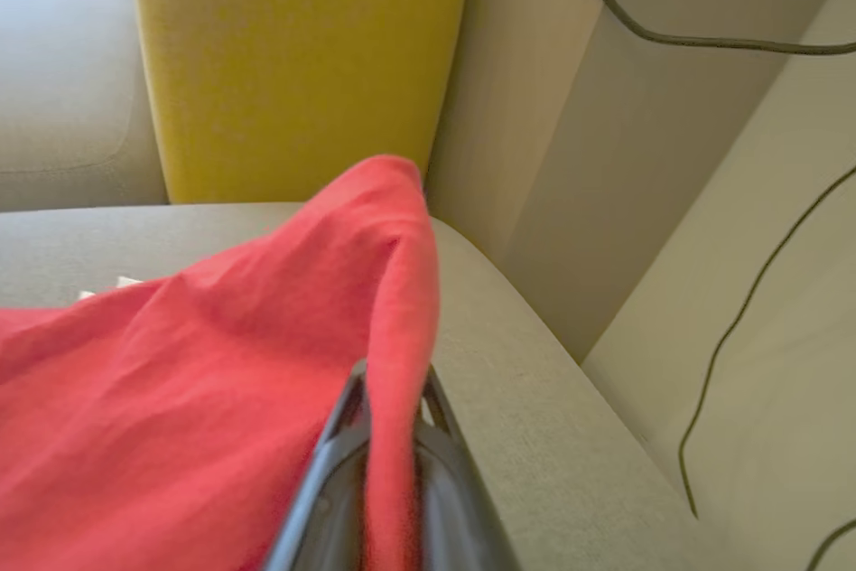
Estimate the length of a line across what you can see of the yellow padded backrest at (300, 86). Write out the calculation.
Real size ≈ 28.8 cm
Edges: (149, 86), (444, 86)
Apparent size = 444 - 149 = 295 px
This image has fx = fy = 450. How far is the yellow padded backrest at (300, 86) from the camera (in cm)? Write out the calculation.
Depth = focal length * real size / apparent size = 450 * 28.8 / 295 = 43.9 cm
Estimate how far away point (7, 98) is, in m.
0.53
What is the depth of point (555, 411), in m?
0.30
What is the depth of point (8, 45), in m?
0.67
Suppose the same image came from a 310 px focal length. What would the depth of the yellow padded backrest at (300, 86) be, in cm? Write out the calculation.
Depth = focal length * real size / apparent size = 310 * 28.8 / 295 = 30.3 cm
